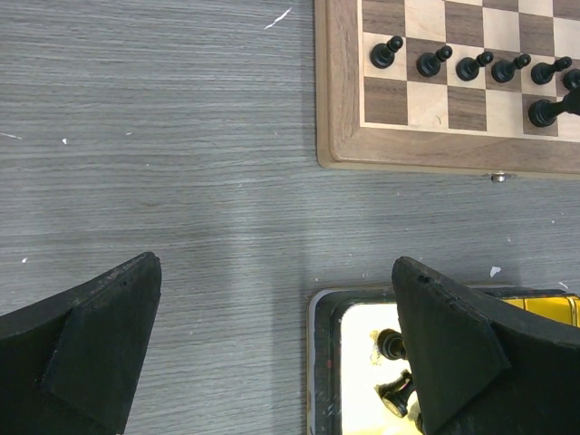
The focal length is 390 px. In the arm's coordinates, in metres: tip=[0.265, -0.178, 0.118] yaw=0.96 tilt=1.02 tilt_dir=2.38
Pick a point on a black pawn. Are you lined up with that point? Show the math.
Black pawn: at (381, 54)
Where the gripper would land, going straight down: (237, 267)
Gap right in the image ≈ 0.082 m
Gap up in the image ≈ 0.131 m
Image right, in the arm's axes = (cos(yaw), sin(yaw)) = (cos(0.96), sin(0.96)) = (0.574, 0.819)
Image up, in the arm's axes = (-sin(yaw), cos(yaw)) = (-0.819, 0.574)
Move = gap right × image right + gap up × image up = 0.082 × (0.574, 0.819) + 0.131 × (-0.819, 0.574) = (-0.060, 0.142) m
Goal = tip + move = (0.265, -0.178) + (-0.060, 0.142) = (0.205, -0.036) m
Distance to move = √((-0.060)² + 0.142²) = 0.154 m
Lined up (within 0.02 m)? 0.154 ≥ 0.02, so no
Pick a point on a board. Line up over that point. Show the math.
Board: at (402, 120)
Where the gripper would land, going straight down: (237, 267)
Gap right in the image ≈ 0.102 m
Gap up in the image ≈ 0.096 m
Image right, in the arm's axes = (cos(yaw), sin(yaw)) = (cos(0.96), sin(0.96)) = (0.574, 0.819)
Image up, in the arm's axes = (-sin(yaw), cos(yaw)) = (-0.819, 0.574)
Move = gap right × image right + gap up × image up = 0.102 × (0.574, 0.819) + 0.096 × (-0.819, 0.574) = (-0.020, 0.139) m
Goal = tip + move = (0.265, -0.178) + (-0.020, 0.139) = (0.245, -0.039) m
Distance to move = √((-0.020)² + 0.139²) = 0.140 m
Already lined up (within 0.02 m)? 0.140 ≥ 0.02, so no
